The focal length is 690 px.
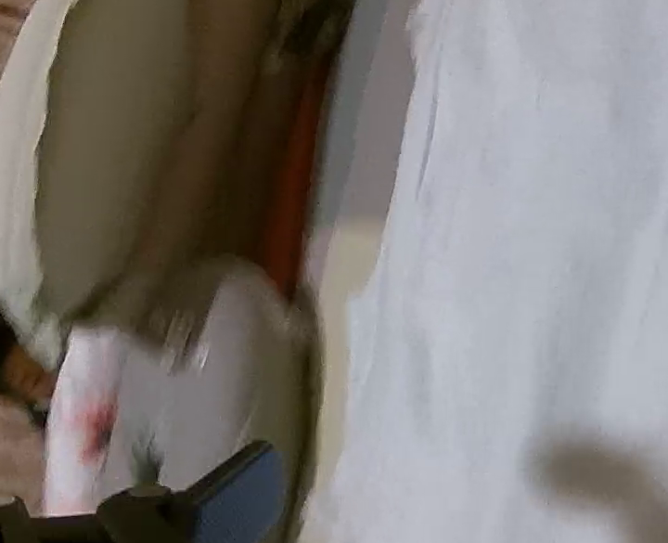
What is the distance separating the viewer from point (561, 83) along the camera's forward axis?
0.649 ft

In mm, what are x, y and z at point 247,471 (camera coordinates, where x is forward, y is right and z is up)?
(126, -17, -37)

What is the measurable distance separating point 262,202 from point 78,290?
20.7cm

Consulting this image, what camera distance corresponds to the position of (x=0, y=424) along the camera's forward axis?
2.17m

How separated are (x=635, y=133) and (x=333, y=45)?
1.466 ft

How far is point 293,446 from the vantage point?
1.364 feet

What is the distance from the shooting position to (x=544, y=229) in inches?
7.66

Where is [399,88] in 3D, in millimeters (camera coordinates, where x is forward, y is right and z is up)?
(395, 36, 107)

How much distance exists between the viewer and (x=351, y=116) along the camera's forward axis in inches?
19.05

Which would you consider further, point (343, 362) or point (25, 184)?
point (25, 184)

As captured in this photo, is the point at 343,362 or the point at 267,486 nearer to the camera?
the point at 267,486

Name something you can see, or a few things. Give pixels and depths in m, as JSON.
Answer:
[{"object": "cream pillow", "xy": [110, 99], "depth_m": 0.524}]

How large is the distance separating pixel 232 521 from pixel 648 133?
0.437 ft

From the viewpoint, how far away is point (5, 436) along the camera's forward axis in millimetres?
2170

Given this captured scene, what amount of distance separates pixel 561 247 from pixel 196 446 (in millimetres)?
317

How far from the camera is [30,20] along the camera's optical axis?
0.55 meters

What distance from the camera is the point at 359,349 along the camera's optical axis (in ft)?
1.10

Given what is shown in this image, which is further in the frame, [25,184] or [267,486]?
[25,184]
